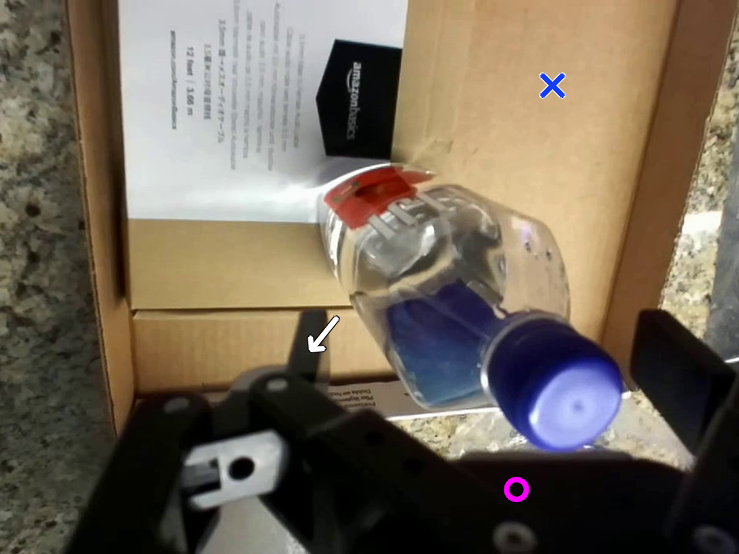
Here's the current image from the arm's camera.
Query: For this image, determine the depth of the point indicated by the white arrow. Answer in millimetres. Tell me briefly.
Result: It's 133 mm away.
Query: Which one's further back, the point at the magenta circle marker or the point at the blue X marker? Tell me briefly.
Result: My answer is the point at the blue X marker.
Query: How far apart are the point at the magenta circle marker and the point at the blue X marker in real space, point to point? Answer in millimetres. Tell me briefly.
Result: Looks like 293 mm.
